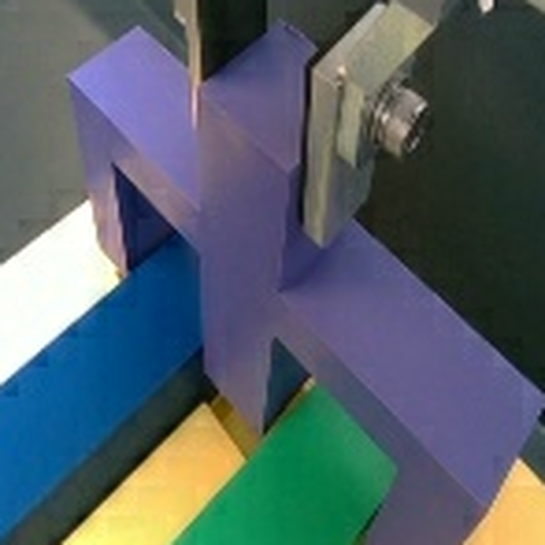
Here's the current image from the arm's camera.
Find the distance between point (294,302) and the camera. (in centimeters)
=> 15.6 cm
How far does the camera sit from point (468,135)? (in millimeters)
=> 286 mm
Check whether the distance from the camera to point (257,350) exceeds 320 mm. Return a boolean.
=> false
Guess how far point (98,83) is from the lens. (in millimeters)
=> 191 mm
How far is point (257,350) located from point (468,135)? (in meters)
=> 0.161 m
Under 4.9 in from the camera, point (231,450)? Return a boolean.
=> false
